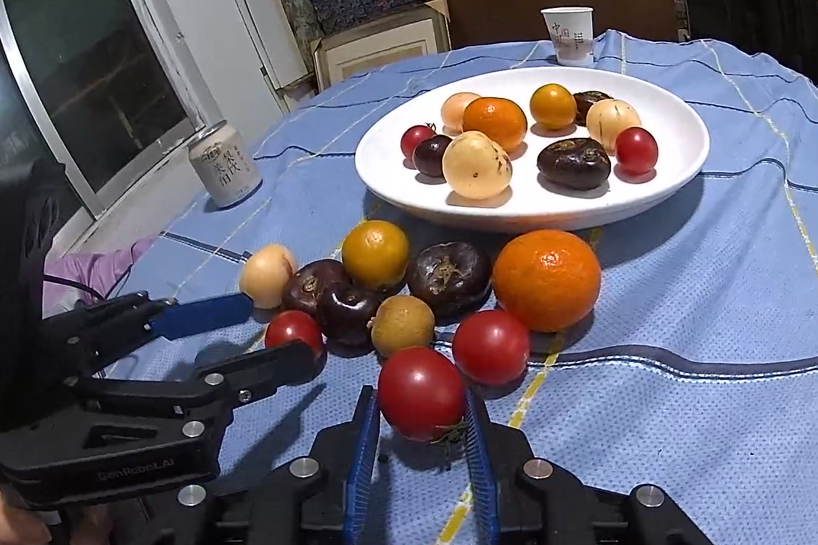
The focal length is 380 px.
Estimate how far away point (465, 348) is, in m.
0.142
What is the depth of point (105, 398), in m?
0.094
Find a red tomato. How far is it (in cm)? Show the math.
Location: (421, 389)
Opposite edges: (421, 347), (421, 441)
Size in pixels = 441 - 347 = 94 px
Real size ≈ 3.1 cm
Distance = focal length * real size / size in pixels = 380 * 3.1 / 94 = 12.5 cm
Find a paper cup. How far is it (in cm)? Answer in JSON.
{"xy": [571, 24], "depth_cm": 36.7}
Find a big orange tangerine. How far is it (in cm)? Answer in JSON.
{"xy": [547, 273], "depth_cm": 13.7}
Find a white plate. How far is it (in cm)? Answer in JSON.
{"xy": [527, 187], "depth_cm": 22.2}
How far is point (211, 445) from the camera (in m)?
0.095
